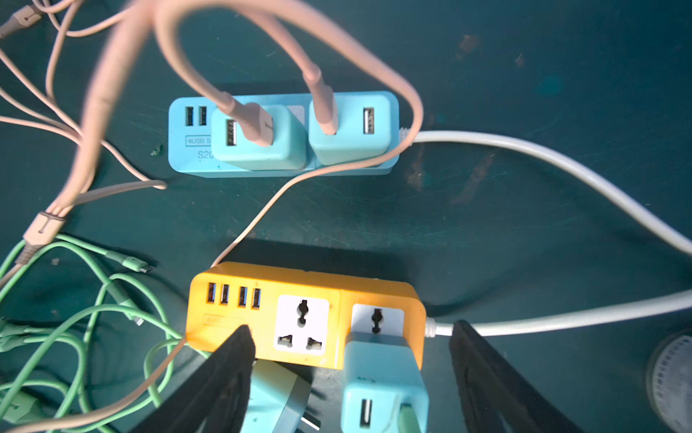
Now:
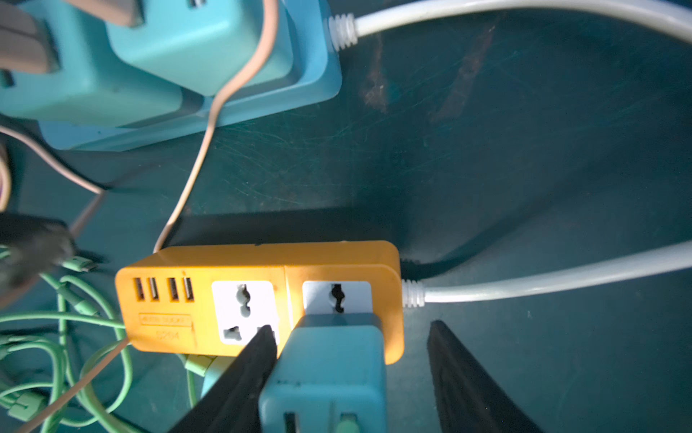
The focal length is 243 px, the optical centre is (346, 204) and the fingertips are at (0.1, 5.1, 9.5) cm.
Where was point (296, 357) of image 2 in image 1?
[361, 362]
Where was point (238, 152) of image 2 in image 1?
[306, 197]
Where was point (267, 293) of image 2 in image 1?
[323, 309]
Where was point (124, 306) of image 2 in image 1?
[192, 306]
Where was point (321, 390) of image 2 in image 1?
[389, 386]
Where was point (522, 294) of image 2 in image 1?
[502, 333]
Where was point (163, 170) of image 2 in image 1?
[239, 198]
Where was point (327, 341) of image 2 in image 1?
[379, 353]
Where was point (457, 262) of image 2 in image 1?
[458, 306]
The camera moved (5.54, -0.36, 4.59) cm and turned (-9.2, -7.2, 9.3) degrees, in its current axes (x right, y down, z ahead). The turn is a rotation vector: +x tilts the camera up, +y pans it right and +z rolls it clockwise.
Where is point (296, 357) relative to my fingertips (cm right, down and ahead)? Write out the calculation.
Match in image 1: (361, 362)
Lens distortion: small
With the camera's turn undone = (361, 362) rotated by (9.2, 7.2, -9.3) degrees = (410, 308)
Disparity in x = 410 - 296 = 114 px
Pixels from centre = 410 - 346 = 64 px
Depth = (focal length * move right - pixels from centre * move ahead) / disparity = (243 * 5.54 - 64 * 4.59) / 114 = (1346.22 - 293.76) / 114 = 1052.46 / 114 = 9.2 cm
Right of the camera: about -1.9 cm
Down from the camera: about 5.4 cm
Offset = (right, down, depth) - fingertips = (-1.9, 5.4, 9.2) - (0.1, 5.1, 9.5) = (-2.0, 0.3, -0.3) cm
If I closed now, would that point be between the fingertips? yes
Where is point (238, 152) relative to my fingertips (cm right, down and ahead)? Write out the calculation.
Match in image 1: (306, 197)
Lens distortion: small
With the camera's turn undone = (306, 197) rotated by (9.2, 7.2, -9.3) degrees = (333, 162)
Disparity in x = 333 - 238 = 95 px
Pixels from centre = 333 - 346 = -13 px
Depth = (focal length * move right - pixels from centre * move ahead) / disparity = (243 * 5.54 - (-13) * 4.59) / 95 = (1346.22 - (-59.67)) / 95 = 1405.89 / 95 = 14.8 cm
Right of the camera: about -6.6 cm
Down from the camera: about -2.9 cm
Offset = (right, down, depth) - fingertips = (-6.6, -2.9, 14.8) - (0.1, 5.1, 9.5) = (-6.7, -8.0, 5.3) cm
If I closed now, would that point be between the fingertips? no
